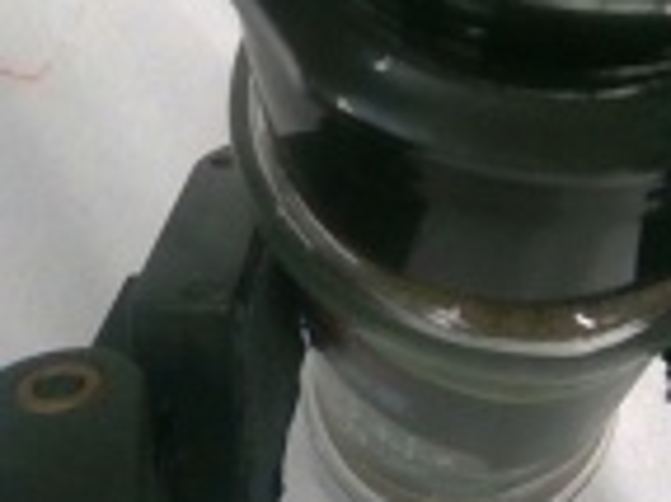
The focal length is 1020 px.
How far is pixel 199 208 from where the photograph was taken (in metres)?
0.09

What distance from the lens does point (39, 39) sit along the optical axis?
17.5cm

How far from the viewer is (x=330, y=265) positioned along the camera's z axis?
6.2cm

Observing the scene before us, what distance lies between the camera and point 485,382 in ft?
0.21

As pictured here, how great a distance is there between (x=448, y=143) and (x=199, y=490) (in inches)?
1.58

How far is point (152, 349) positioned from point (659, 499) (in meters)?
0.09

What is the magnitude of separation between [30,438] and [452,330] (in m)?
0.03

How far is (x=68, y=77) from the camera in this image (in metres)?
0.17

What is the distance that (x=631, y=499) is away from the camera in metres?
0.14

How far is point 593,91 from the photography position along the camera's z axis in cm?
4.2

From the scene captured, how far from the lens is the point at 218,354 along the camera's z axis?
0.07 metres

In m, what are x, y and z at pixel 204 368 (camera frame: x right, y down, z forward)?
(-0.009, 0.008, 0.070)

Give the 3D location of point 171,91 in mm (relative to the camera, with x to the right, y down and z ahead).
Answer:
(-27, -27, 169)
